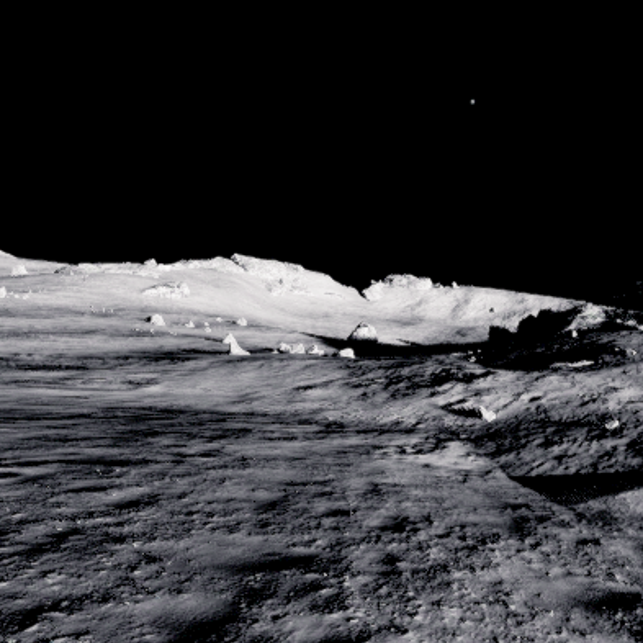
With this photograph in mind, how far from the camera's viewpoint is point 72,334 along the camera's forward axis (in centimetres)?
5002

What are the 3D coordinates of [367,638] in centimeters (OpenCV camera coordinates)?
(42, 288, 445)

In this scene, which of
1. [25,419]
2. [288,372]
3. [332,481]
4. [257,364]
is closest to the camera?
[332,481]

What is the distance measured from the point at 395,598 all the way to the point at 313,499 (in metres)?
3.86

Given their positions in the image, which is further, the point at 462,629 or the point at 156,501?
the point at 156,501

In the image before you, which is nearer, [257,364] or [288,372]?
[288,372]

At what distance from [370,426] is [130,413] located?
8.65m

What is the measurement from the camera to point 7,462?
32.6ft

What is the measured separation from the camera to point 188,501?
8392 mm

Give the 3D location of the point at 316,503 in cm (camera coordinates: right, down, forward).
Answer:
(-7, 320, 885)

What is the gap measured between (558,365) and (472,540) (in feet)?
96.6

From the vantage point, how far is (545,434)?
60.2ft

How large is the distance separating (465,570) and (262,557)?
101 inches

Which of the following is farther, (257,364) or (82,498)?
(257,364)

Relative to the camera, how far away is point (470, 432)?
1981 cm

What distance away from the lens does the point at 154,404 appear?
2108 centimetres

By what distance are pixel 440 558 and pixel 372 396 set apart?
18.4 meters

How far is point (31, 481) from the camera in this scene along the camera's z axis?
28.8 feet

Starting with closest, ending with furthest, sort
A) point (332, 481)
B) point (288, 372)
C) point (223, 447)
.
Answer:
point (332, 481), point (223, 447), point (288, 372)

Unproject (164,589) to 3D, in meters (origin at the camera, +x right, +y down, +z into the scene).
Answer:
(-1.60, 2.77, 5.22)

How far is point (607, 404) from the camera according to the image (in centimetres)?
2144

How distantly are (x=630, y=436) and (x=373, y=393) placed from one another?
38.0ft

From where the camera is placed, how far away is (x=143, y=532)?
6865 millimetres
